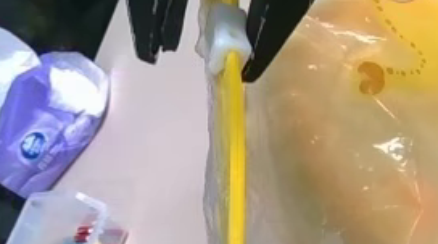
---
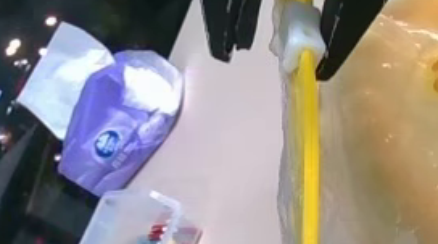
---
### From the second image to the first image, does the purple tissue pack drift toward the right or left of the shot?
left

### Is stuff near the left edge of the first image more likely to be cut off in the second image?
no

